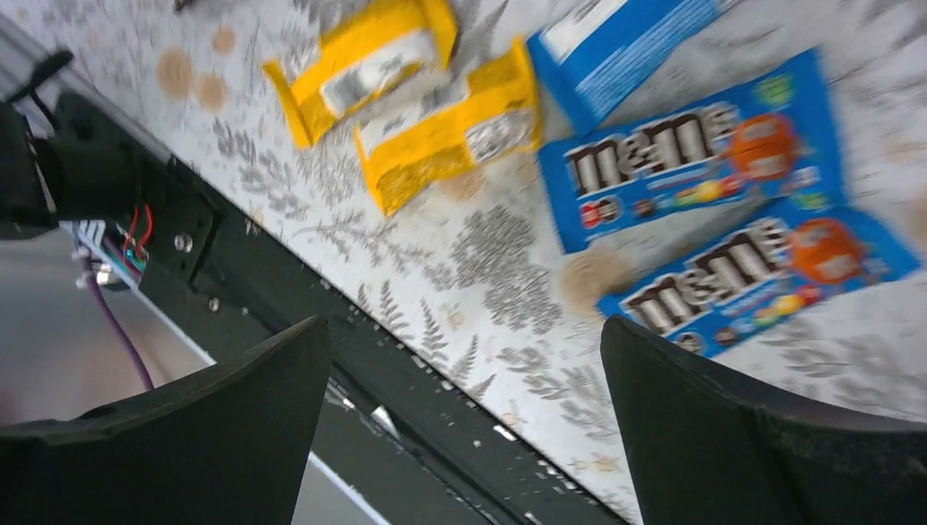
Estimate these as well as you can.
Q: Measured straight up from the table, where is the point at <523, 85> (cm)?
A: 1.8 centimetres
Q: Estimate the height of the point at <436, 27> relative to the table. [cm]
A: 1.6 centimetres
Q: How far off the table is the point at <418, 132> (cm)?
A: 2.3 centimetres
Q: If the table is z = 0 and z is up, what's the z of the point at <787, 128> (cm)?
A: 2.3 centimetres
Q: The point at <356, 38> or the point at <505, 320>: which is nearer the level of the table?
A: The point at <505, 320>
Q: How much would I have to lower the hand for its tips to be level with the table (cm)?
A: 14.5 centimetres
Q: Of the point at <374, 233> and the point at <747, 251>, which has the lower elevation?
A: The point at <374, 233>
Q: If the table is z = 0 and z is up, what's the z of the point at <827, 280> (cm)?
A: 2.5 centimetres
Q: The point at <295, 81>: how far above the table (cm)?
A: 2.1 centimetres
